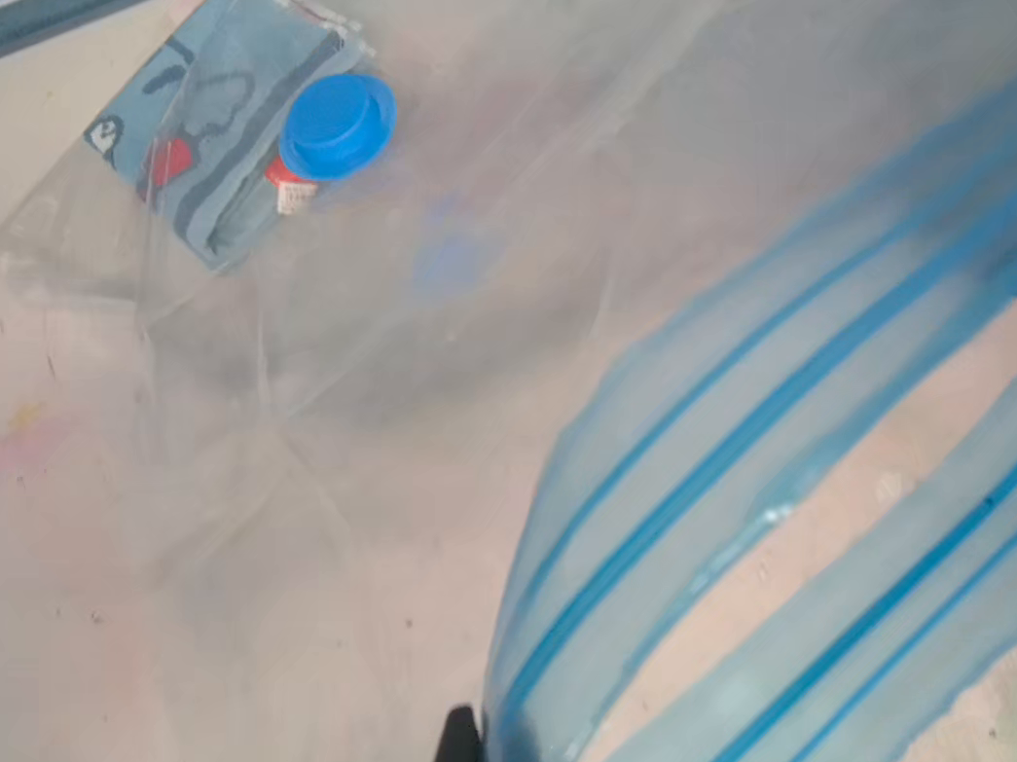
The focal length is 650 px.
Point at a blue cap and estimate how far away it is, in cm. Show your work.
Pixel: (341, 125)
Edge pixels: (284, 127), (393, 127)
Size in pixels = 393 - 284 = 109 px
True size ≈ 5.8 cm
Depth = focal length · true size / size in pixels = 650 · 5.8 / 109 = 34.6 cm
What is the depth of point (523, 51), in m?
0.361
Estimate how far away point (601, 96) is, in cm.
34.3
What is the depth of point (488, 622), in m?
0.273
